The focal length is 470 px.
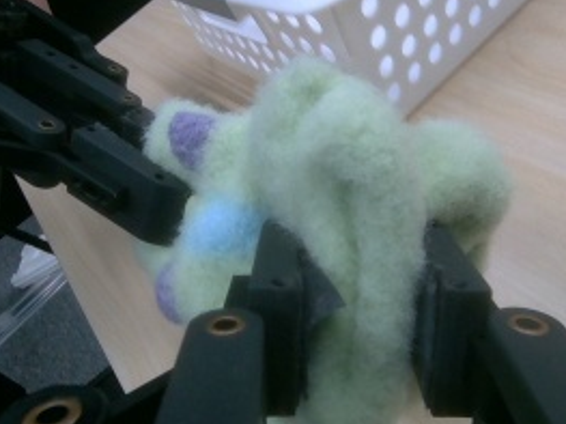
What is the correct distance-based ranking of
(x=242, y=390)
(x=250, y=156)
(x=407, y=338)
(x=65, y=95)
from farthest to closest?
(x=65, y=95), (x=250, y=156), (x=407, y=338), (x=242, y=390)

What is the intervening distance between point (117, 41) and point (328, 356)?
0.447 meters

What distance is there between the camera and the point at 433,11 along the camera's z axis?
0.681 feet

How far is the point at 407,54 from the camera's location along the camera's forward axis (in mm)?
212

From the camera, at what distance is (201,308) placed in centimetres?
11.0

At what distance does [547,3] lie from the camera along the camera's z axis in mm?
240

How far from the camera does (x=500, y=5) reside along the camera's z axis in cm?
23.5

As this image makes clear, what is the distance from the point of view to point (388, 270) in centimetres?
8.0

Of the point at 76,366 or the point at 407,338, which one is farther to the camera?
the point at 76,366

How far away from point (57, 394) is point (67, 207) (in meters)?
0.295

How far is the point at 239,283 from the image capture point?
0.274 feet

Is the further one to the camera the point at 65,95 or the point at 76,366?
the point at 76,366

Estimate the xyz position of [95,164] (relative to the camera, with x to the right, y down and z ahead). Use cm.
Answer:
(-5.6, -1.4, 14.3)

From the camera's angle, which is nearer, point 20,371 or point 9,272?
point 20,371

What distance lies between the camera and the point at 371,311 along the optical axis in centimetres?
8.1

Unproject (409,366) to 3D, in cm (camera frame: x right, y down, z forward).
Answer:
(2.3, 2.8, 8.2)

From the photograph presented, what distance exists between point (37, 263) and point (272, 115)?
154.3cm

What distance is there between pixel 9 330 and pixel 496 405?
1.514 m

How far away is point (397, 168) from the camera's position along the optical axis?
79 millimetres

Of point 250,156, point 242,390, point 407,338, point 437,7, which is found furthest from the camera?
point 437,7

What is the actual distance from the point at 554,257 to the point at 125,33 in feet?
1.403

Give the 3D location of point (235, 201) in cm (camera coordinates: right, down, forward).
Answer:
(-1.1, -0.2, 11.0)
